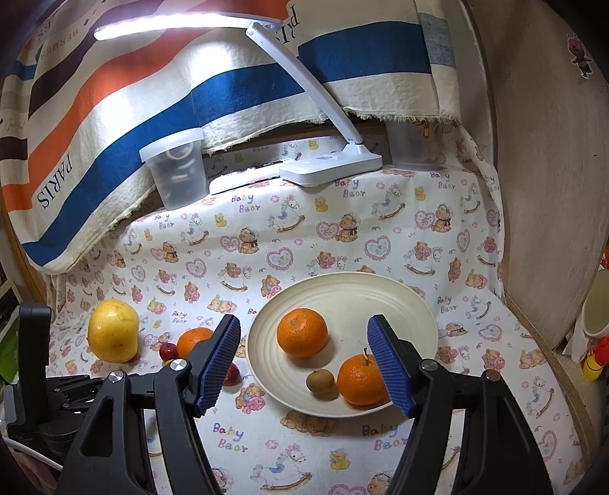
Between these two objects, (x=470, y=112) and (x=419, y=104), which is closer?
(x=419, y=104)

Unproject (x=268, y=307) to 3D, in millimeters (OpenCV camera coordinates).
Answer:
(-43, 60, 271)

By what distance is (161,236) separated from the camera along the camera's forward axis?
0.990ft

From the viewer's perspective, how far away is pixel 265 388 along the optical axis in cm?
17.2

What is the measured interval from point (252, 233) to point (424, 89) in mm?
270

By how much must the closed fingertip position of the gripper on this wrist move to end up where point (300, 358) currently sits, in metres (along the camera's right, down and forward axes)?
(-0.005, 0.067, 0.092)

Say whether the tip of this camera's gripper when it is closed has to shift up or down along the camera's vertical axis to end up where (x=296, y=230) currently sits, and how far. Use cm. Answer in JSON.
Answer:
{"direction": "up", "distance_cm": 7.0}

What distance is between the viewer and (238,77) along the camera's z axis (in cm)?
24.2

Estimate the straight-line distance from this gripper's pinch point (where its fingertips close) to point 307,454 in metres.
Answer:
0.12

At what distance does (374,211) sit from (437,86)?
17.4 centimetres

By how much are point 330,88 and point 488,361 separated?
366 millimetres

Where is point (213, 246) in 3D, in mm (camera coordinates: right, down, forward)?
(-127, -14, 310)

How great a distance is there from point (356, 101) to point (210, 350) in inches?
10.98

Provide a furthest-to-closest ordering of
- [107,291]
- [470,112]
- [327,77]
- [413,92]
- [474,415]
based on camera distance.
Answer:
[107,291]
[470,112]
[327,77]
[413,92]
[474,415]

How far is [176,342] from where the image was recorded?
0.27m

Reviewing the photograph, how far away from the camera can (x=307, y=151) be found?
0.36 m

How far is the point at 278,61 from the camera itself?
209 mm

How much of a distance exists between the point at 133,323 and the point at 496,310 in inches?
18.75

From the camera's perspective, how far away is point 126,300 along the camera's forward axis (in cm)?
34.9

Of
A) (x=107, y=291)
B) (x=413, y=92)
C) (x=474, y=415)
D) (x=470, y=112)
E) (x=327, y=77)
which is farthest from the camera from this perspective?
(x=107, y=291)

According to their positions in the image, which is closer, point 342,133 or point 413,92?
point 413,92

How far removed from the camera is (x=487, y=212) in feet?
0.87

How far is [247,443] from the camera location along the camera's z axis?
0.15m

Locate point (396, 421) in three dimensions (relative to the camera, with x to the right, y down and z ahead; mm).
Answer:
(76, 136, 147)

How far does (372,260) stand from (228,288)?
0.21m

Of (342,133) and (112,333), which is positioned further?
(342,133)

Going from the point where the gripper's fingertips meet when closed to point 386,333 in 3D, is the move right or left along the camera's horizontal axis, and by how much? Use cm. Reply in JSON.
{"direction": "right", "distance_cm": 3.5}
